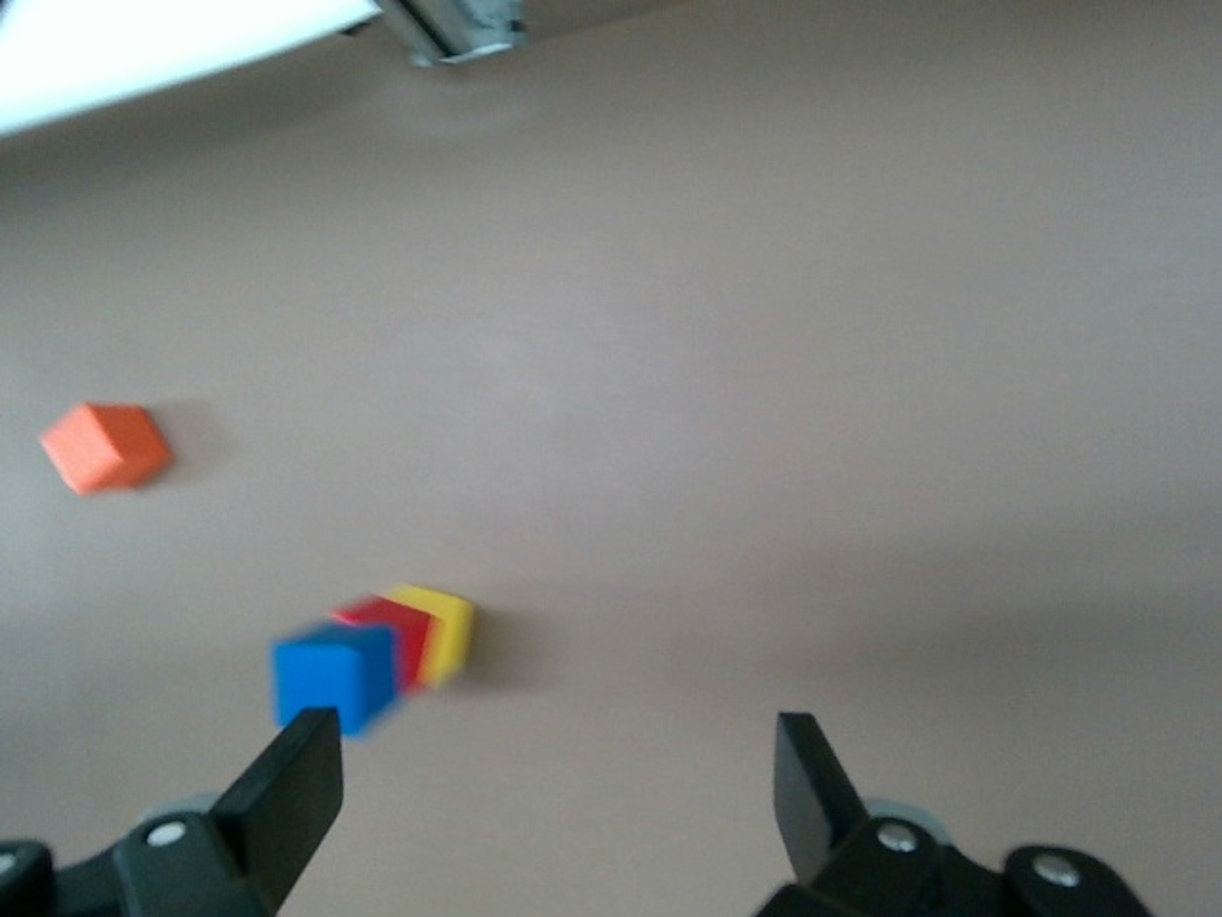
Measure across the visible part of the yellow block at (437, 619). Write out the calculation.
Physical size ≈ 6.6 cm
Edge pixels: (423, 587), (459, 670)
Size in pixels = sqrt((459 - 423)^2 + (670 - 587)^2) = 90 px
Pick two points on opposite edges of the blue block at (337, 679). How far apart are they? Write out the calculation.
Physical size ≈ 6.5 cm
Edge pixels: (273, 679), (394, 679)
Size in pixels = 394 - 273 = 121 px
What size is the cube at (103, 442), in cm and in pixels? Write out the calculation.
Physical size ≈ 6.9 cm
Edge pixels: (80, 404), (129, 486)
Size in pixels = sqrt((129 - 80)^2 + (486 - 404)^2) = 96 px
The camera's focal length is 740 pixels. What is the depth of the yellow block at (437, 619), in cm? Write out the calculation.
Depth = focal length * physical size / size in pixels = 740 * 6.6 / 90 = 54.3 cm
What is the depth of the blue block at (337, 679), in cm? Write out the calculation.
Depth = focal length * physical size / size in pixels = 740 * 6.5 / 121 = 39.8 cm
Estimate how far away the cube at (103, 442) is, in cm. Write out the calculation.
Depth = focal length * physical size / size in pixels = 740 * 6.9 / 96 = 53.2 cm
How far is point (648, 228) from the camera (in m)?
0.49
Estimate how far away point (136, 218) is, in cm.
57.2
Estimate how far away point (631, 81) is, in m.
0.49
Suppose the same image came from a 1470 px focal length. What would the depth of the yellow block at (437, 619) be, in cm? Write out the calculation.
Depth = focal length * physical size / size in pixels = 1470 * 6.6 / 90 = 107.8 cm
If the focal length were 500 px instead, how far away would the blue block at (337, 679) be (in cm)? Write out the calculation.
Depth = focal length * physical size / size in pixels = 500 * 6.5 / 121 = 26.9 cm
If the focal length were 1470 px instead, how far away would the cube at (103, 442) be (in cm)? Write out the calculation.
Depth = focal length * physical size / size in pixels = 1470 * 6.9 / 96 = 105.7 cm
